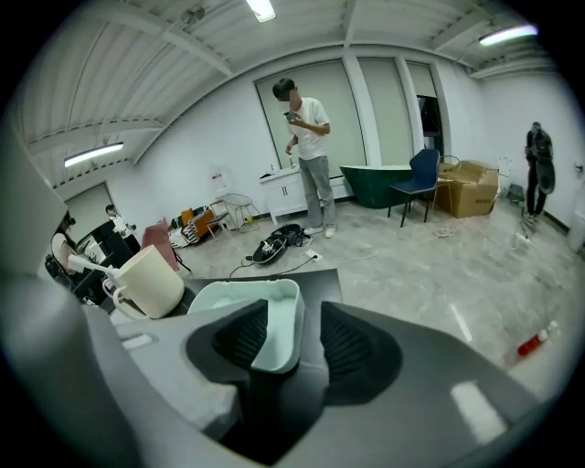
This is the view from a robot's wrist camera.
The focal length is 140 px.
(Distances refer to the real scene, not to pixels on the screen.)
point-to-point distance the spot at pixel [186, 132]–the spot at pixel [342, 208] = 11 ft.
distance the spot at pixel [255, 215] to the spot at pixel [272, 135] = 5 ft.
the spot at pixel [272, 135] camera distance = 7 ft.
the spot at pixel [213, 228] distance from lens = 10 ft.
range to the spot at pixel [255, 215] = 9 ft.
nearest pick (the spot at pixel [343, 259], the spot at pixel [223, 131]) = The spot at pixel [343, 259].
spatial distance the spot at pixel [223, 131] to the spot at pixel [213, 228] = 7 ft.
